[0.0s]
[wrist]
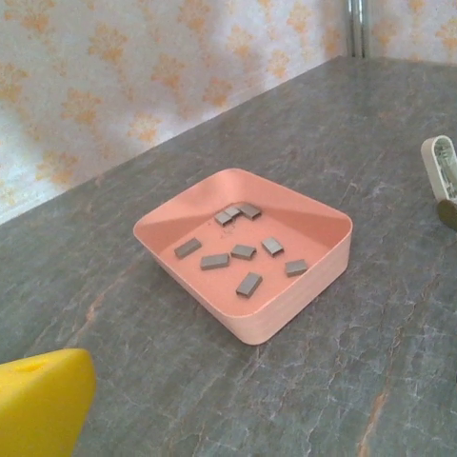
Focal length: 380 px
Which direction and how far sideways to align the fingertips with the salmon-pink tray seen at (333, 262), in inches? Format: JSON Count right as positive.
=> {"right_in": 1.9}
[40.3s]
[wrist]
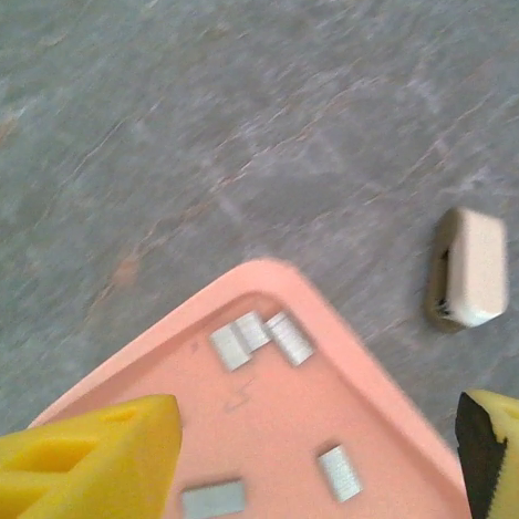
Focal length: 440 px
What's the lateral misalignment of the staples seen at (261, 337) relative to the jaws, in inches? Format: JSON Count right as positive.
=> {"right_in": -1.0}
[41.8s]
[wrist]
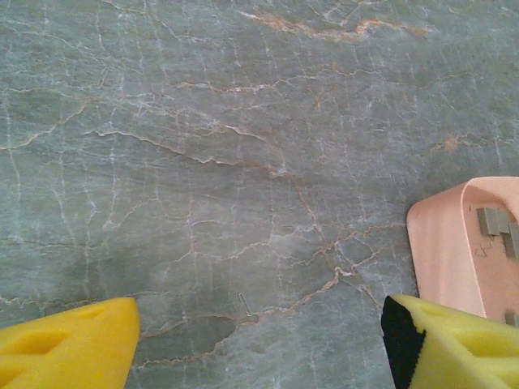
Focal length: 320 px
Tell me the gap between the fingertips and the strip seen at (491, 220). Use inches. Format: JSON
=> {"estimate_in": 9.0}
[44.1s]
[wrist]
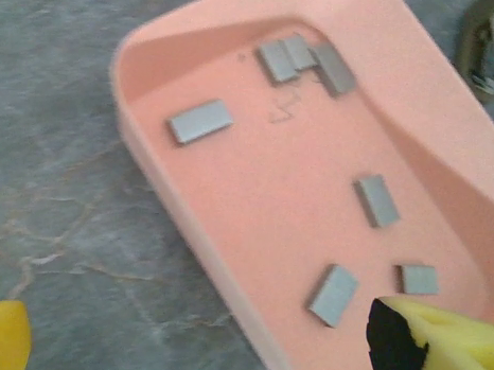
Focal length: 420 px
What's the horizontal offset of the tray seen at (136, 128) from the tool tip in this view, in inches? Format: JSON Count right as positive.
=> {"right_in": -0.8}
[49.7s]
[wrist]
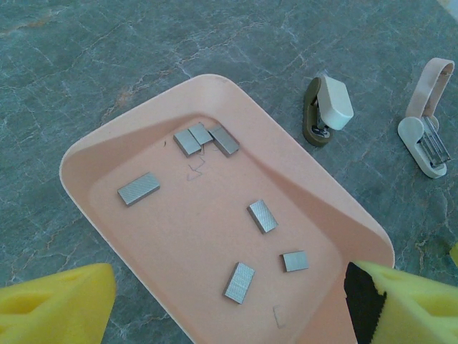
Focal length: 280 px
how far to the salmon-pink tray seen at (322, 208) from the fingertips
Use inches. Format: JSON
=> {"estimate_in": 5.2}
